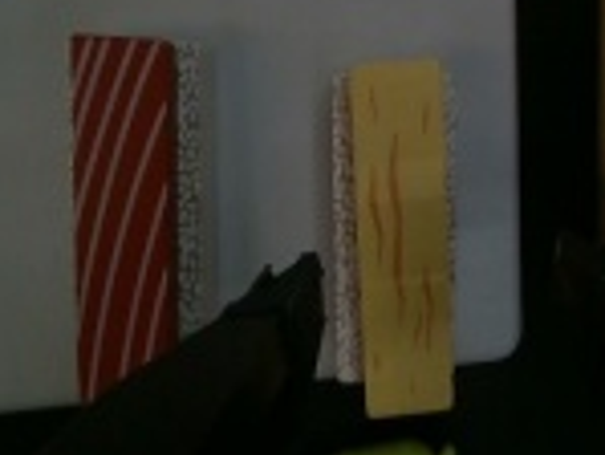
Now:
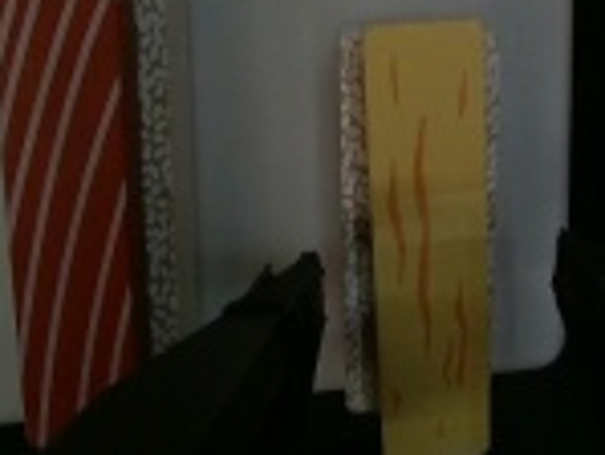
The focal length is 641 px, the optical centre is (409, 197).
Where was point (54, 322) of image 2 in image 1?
[106, 298]
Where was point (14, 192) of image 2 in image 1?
[80, 194]
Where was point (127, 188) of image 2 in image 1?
[167, 191]
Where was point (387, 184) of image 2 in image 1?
[368, 189]
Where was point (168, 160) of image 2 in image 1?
[197, 172]
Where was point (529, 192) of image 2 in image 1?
[486, 208]
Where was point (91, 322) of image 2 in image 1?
[135, 298]
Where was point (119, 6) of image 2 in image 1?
[167, 49]
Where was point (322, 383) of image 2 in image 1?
[321, 375]
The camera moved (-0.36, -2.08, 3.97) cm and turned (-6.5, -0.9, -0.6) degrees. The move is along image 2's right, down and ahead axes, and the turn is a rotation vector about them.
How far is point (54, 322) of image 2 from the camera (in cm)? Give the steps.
Match in image 1: (106, 298)
Lens distortion: small, but non-square pixels can throw off triangulation
Estimated depth ~ 13.8 cm
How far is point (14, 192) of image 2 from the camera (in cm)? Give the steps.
Match in image 1: (80, 194)
Lens distortion: small
Corrected for the turn = (80, 194) rotated by (6.5, 0.9, 0.6) degrees = (91, 118)
Parallax in x = 91 - 14 = 77 px
Pixels from centre = 91 - 409 = -318 px
Depth = (focal length * move right - pixels from centre * move ahead) / parallax = (641 * (-0.36) - (-318) * 3.97) / 77 = (-230.76 - (-1262.46)) / 77 = 1031.7 / 77 = 13.4 cm
